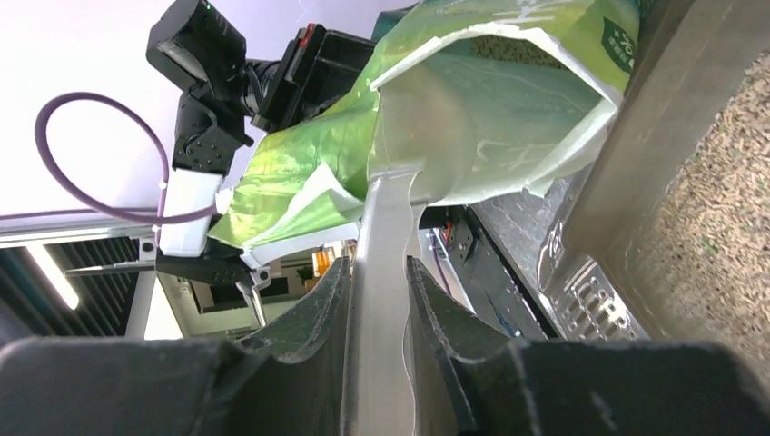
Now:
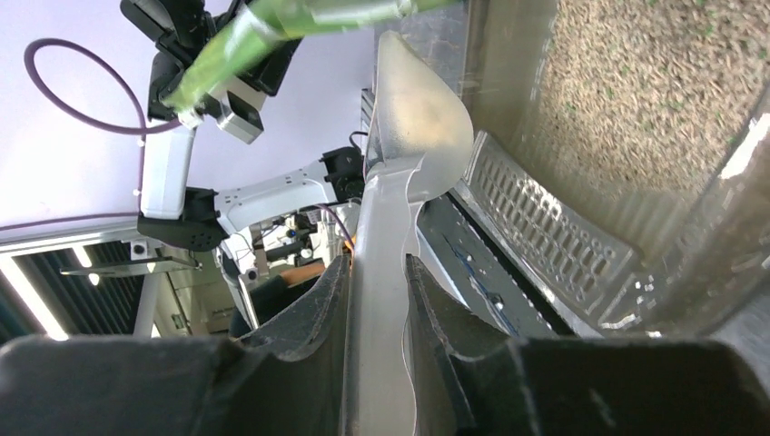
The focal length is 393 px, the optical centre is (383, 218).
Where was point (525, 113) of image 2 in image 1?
[634, 224]
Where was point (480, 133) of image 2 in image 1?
[584, 256]
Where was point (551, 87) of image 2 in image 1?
[681, 208]
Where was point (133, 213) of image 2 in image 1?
[143, 209]
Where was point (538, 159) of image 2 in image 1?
[640, 279]
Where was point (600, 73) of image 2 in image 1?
out of view
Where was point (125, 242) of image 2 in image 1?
[133, 239]
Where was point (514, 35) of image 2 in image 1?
[648, 142]
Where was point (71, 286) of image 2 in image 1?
hidden
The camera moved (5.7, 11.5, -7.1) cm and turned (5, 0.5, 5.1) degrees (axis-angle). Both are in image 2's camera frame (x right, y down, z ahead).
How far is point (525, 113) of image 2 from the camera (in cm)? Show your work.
Same point in image 1: (634, 224)
Lens distortion: small
Corrected for the turn = (634, 224) rotated by (-5, -0.5, -5.1) degrees = (631, 236)
Shift in y = 236 - 113 = 123 px
Pixels from centre = 236 - 218 = 18 px
Depth = (focal length * move down - pixels from centre * move ahead) / shift = (393 * 11.5 - 18 * (-7.1)) / 123 = (4519.5 - (-127.8)) / 123 = 4647.3 / 123 = 37.8 cm
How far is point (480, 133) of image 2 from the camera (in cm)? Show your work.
Same point in image 1: (584, 256)
Lens distortion: small
Corrected for the turn = (584, 256) rotated by (-5, -0.5, -5.1) degrees = (586, 273)
Shift in y = 273 - 133 = 140 px
Pixels from centre = 273 - 218 = 55 px
Depth = (focal length * move down - pixels from centre * move ahead) / shift = (393 * 11.5 - 55 * (-7.1)) / 140 = (4519.5 - (-390.5)) / 140 = 4910 / 140 = 35.1 cm
